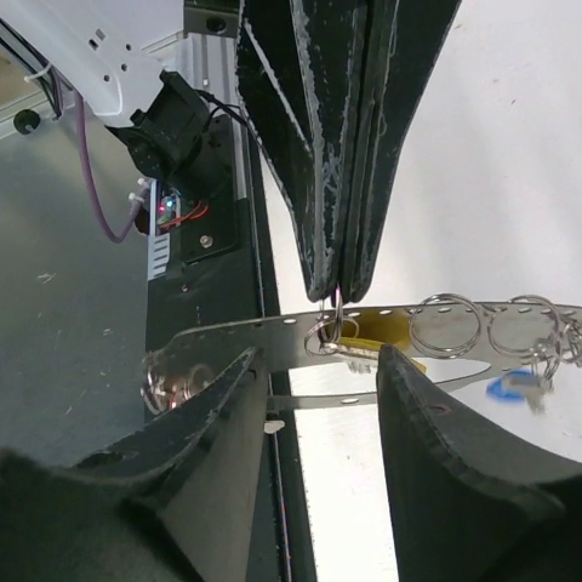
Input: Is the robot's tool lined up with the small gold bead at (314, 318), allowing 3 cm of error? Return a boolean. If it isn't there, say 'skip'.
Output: skip
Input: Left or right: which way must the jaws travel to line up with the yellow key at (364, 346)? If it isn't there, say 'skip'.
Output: Right.
